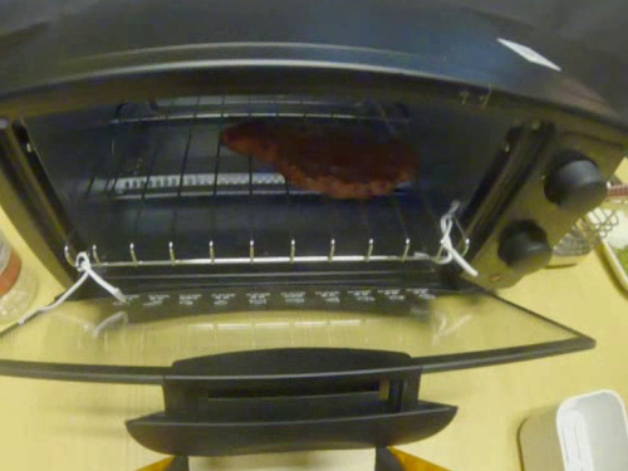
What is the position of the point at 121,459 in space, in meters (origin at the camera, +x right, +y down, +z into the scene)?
(-0.107, 0.140, 0.173)

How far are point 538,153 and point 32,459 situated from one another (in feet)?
1.107

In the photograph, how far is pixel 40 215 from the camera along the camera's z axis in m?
0.167

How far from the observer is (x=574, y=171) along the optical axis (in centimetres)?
16.9

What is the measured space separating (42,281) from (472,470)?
337mm

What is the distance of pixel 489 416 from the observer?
216 millimetres

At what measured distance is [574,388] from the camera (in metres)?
0.234

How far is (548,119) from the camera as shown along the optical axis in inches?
5.82

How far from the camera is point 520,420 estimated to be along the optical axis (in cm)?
21.6

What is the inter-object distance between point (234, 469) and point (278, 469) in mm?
24

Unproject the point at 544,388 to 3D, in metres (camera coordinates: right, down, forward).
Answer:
(0.169, 0.115, 0.233)

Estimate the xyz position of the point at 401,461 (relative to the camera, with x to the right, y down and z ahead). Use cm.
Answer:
(3.5, 9.1, 12.2)

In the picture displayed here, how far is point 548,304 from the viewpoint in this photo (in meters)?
0.291

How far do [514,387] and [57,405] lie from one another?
11.85 inches

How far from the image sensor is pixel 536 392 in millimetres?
230

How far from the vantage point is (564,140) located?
15.7 cm
